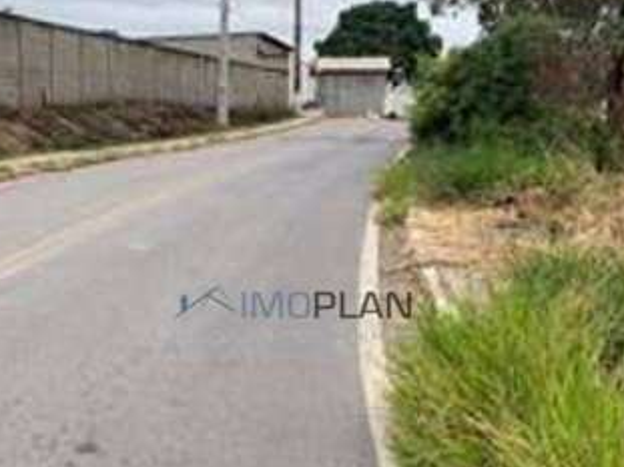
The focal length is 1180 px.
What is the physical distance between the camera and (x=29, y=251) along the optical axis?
38.3 feet

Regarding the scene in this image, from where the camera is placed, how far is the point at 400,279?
35.4 feet

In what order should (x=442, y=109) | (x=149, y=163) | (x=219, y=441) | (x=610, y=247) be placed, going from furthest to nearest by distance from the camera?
1. (x=149, y=163)
2. (x=442, y=109)
3. (x=610, y=247)
4. (x=219, y=441)

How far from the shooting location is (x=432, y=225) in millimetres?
13554

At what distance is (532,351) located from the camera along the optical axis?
536 centimetres

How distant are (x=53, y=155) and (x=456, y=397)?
75.8ft

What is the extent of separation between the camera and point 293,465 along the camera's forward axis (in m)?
5.42

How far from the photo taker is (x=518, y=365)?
5.30 metres

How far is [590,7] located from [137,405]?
24929 mm

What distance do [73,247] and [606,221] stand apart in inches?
209

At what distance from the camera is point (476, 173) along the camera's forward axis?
635 inches

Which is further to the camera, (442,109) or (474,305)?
(442,109)

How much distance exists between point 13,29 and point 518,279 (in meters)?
25.8

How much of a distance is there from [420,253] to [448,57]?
10.8m

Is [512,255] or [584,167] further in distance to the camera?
[584,167]

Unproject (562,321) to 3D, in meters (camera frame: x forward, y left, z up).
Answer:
(5.81, -1.23, -0.43)

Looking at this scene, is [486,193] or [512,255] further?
[486,193]

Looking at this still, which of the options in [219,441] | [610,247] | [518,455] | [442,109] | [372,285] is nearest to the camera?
[518,455]

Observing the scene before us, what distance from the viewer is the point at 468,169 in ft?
53.3

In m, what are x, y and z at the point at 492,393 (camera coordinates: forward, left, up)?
(5.17, -0.79, -0.70)

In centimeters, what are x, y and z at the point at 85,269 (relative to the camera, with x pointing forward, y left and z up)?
(1065, 207, -33)

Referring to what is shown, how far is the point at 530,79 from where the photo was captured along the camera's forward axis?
19.9 meters

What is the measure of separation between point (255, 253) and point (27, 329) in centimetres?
436
